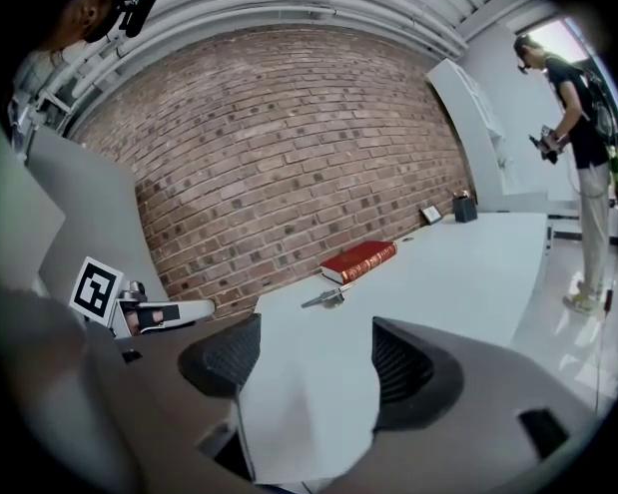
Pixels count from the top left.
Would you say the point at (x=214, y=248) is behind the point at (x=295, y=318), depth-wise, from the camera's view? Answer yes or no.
yes
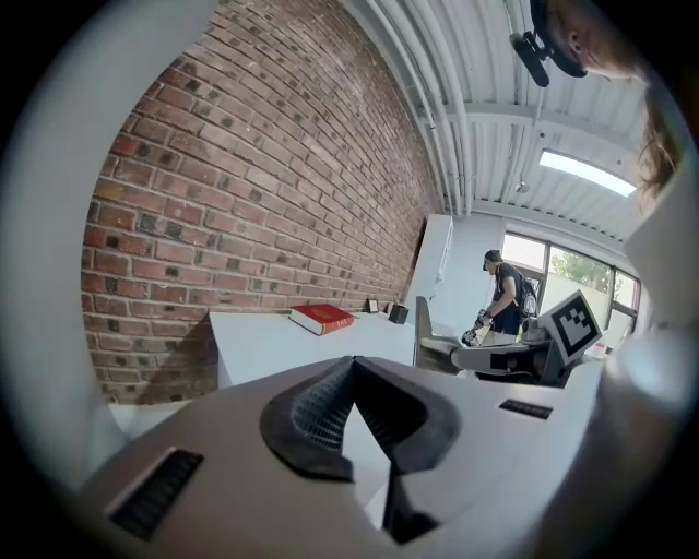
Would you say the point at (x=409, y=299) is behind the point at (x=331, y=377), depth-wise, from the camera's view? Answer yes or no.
yes
